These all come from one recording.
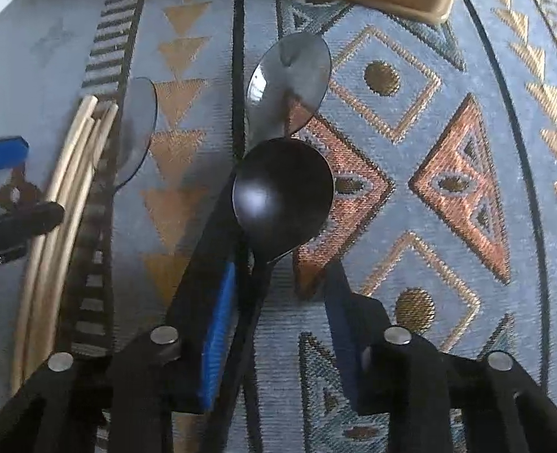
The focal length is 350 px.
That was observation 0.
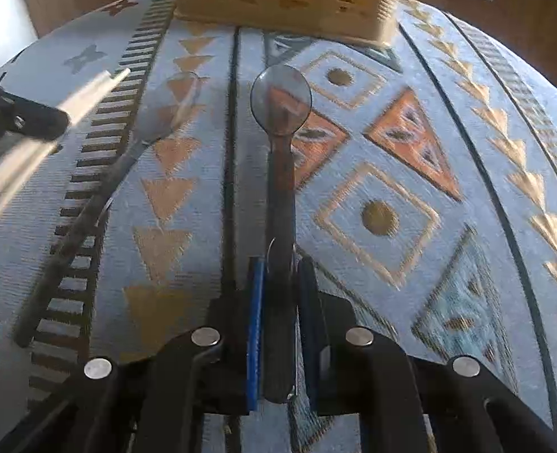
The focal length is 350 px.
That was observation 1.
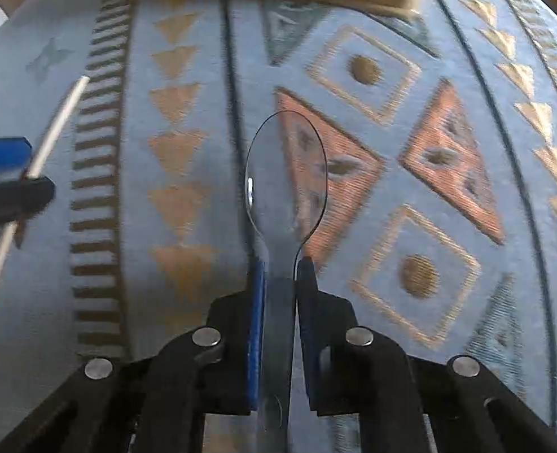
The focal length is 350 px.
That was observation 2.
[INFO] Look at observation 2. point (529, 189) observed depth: 13.9 cm
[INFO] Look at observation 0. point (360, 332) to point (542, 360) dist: 11.4 cm
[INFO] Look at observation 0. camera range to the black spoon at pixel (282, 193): 12.3 cm
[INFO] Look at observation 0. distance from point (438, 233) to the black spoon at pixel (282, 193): 6.6 cm
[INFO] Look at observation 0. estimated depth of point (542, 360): 11.7 cm
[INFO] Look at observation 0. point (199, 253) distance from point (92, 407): 6.1 cm
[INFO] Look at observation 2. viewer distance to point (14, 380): 13.5 cm
